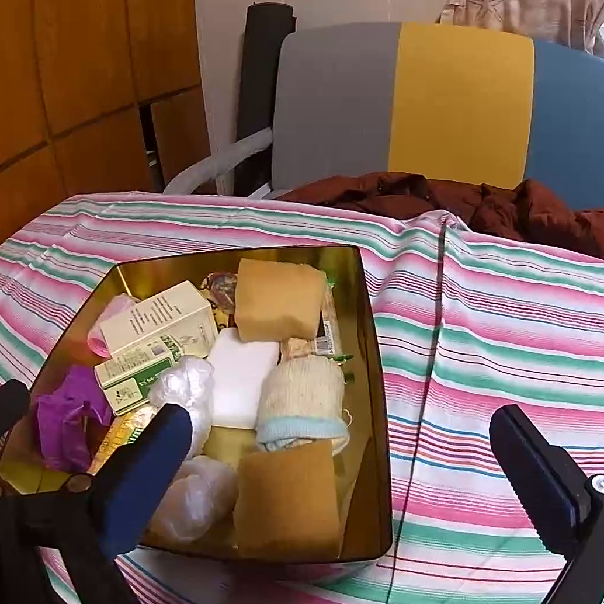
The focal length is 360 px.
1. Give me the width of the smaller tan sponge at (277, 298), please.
0.069 m
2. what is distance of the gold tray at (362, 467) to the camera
0.227 m
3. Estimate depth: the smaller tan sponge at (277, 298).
0.281 m
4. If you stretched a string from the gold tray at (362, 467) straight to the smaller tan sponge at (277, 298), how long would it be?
0.143 m
